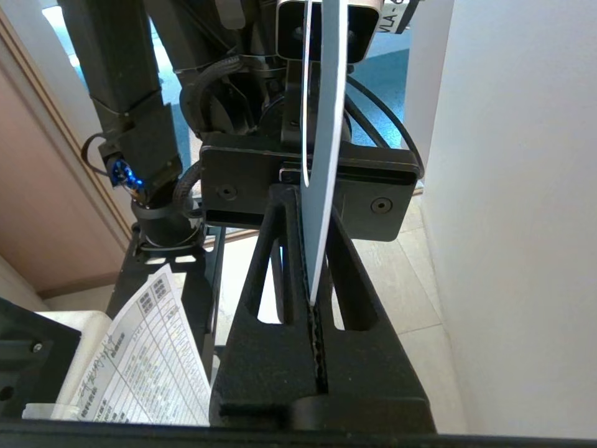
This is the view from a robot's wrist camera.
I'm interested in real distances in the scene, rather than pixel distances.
Please give distance of the point at [16, 267] from the point at [560, 203]. Roughly is fine.
=> 1.25 m
distance the point at [587, 284] and the point at [98, 231]
Roughly is fine.
=> 1.05 m
Depth estimate for the point at [16, 267], please. Roughly is fine.
=> 1.06 m
